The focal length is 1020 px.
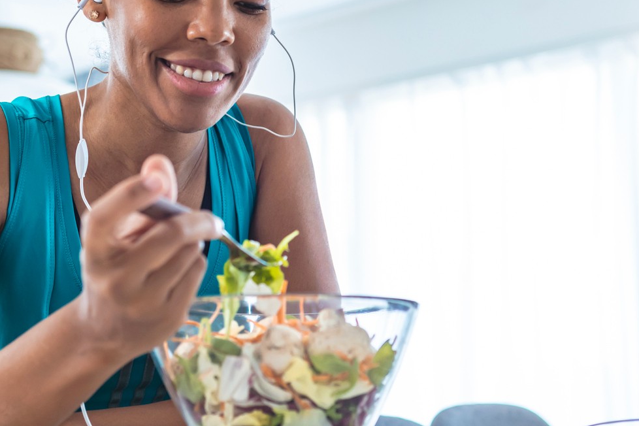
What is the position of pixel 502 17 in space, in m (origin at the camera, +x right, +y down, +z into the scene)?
(0.93, -0.99, 5.20)

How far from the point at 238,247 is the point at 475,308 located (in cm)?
449

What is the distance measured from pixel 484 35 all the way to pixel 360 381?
15.4 ft

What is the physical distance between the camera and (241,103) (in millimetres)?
1574

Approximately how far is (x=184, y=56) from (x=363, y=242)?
4.43m

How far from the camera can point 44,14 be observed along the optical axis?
17.7ft

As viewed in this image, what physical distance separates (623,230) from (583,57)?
0.86 meters

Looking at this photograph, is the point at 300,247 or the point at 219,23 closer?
the point at 219,23

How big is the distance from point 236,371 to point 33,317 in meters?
0.66

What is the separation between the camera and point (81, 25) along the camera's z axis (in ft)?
18.2

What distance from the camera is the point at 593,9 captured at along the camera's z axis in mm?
4916

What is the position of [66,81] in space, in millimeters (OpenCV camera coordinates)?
(-1415, -734, 5677)

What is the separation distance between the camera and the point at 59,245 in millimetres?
1275

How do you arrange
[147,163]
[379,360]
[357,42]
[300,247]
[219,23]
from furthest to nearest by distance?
1. [357,42]
2. [300,247]
3. [219,23]
4. [379,360]
5. [147,163]

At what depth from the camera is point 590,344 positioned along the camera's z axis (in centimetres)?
476

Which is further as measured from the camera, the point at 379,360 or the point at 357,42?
the point at 357,42

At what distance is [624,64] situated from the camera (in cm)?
479

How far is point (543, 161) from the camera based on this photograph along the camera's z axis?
498 centimetres

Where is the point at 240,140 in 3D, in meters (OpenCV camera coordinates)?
(-0.12, -0.11, 1.52)

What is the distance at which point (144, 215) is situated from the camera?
1.97 feet

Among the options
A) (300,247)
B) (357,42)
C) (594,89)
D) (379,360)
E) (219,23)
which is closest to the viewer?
(379,360)

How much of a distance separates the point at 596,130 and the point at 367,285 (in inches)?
59.7

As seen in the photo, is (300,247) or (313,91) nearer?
(300,247)
